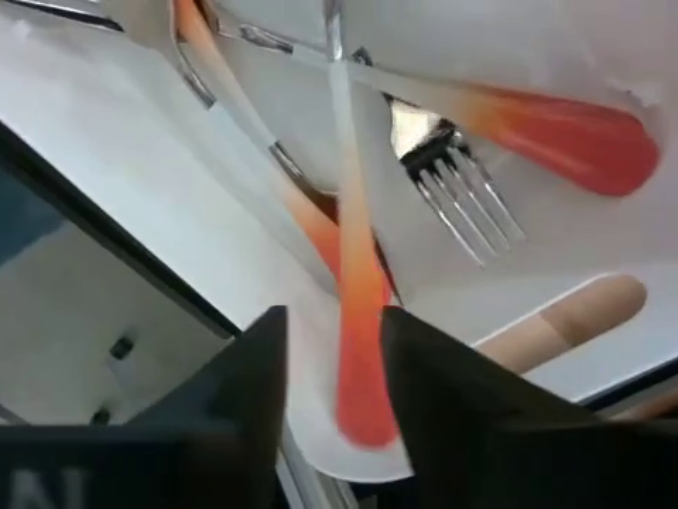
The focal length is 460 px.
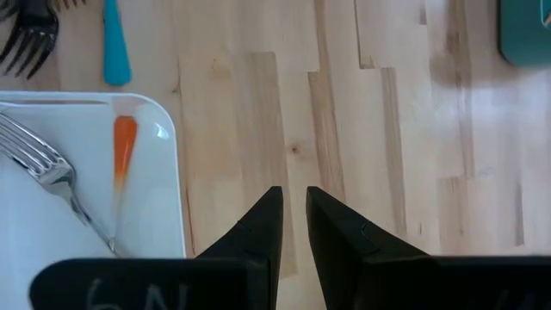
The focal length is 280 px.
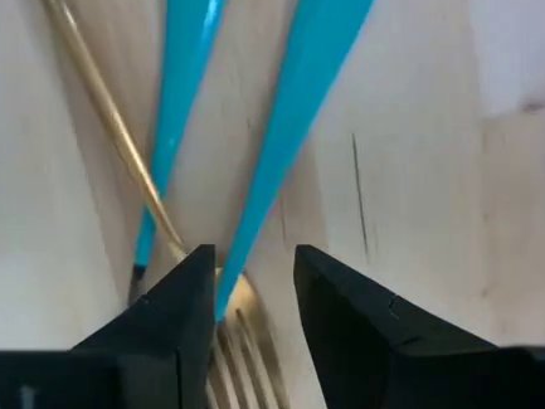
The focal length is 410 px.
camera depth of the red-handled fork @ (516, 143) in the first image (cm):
15.3
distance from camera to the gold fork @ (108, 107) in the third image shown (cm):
12.6
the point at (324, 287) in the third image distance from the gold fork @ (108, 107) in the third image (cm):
8.8
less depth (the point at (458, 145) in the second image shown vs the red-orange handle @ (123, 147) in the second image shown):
red-orange handle @ (123, 147) in the second image shown
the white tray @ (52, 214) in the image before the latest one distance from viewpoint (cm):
21.6
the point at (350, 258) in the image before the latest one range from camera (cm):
6.7
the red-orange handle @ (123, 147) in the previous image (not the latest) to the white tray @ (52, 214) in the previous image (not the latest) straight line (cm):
7.3
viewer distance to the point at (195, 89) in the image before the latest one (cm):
24.6
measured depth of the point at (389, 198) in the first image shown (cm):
17.1
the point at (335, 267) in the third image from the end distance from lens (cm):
18.1
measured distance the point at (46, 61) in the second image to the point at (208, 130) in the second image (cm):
13.4
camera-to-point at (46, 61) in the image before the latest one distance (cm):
21.6
